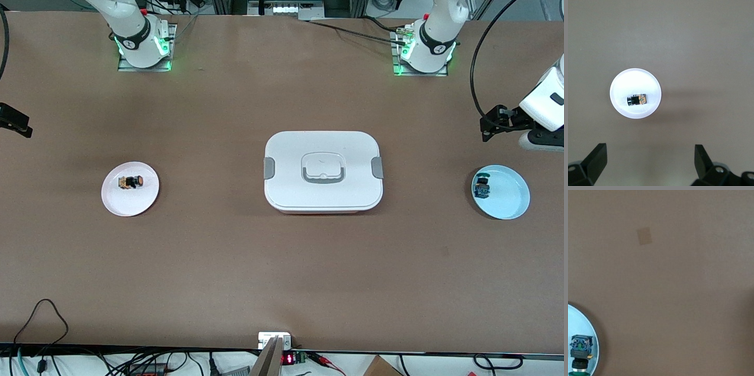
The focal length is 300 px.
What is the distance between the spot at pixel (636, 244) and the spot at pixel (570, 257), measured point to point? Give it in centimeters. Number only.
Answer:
12.6
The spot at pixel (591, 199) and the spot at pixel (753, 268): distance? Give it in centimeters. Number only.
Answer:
32.0
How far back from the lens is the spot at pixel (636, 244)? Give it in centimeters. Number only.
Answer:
55.4
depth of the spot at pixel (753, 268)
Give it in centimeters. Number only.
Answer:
54.0
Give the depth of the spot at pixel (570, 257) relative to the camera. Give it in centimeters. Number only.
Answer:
56.2
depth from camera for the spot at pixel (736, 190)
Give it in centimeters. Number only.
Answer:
54.2
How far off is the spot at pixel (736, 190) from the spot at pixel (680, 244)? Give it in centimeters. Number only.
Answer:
13.5
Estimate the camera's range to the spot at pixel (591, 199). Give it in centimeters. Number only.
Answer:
55.9
